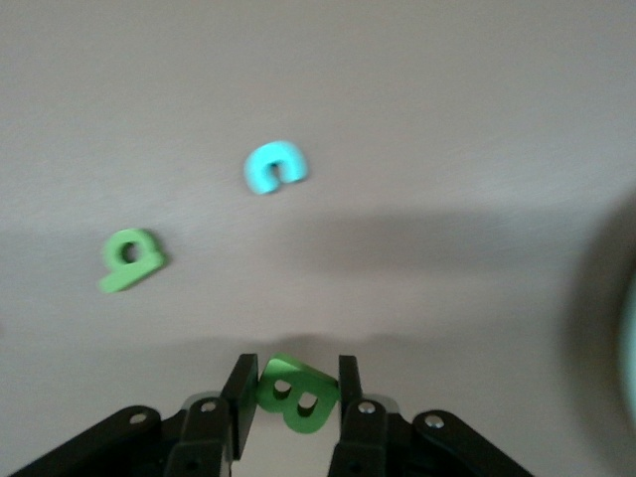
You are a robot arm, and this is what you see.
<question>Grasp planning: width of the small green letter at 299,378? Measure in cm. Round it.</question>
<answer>3 cm.</answer>
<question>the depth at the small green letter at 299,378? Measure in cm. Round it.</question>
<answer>14 cm.</answer>
